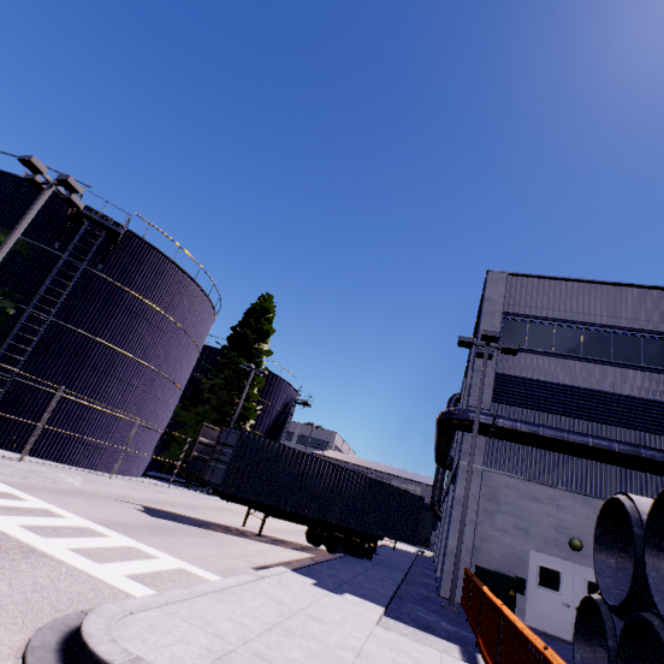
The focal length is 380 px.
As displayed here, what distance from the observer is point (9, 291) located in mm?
17758

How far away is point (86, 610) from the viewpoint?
480 cm

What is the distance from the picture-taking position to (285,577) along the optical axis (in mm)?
9049

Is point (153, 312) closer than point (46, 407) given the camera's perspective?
No

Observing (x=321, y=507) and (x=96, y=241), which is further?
(x=96, y=241)

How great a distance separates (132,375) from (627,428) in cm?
2396

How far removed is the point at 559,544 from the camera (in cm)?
1464

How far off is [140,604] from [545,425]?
15.3 metres

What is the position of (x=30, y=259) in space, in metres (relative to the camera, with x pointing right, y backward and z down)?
(-14.61, -18.49, -3.50)

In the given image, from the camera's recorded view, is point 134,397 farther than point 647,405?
Yes

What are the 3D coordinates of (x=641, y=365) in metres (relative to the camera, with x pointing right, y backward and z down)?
(13.44, -16.89, 1.46)

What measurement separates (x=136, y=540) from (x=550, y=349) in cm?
1795

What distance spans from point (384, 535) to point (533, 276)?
1490 cm

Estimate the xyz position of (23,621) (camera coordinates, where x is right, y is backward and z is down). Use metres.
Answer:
(-3.48, -4.25, 3.26)

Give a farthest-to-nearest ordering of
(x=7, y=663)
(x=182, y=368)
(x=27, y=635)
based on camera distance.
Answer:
(x=182, y=368)
(x=27, y=635)
(x=7, y=663)

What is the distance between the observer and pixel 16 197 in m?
19.1

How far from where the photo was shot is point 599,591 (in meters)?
7.17

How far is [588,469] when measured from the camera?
15542mm

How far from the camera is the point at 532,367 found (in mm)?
17858

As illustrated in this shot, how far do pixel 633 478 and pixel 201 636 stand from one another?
56.0ft

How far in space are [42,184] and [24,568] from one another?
14.9 metres

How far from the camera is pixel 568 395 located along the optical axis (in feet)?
55.7

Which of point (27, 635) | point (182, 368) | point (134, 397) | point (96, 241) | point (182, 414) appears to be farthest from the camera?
point (182, 414)
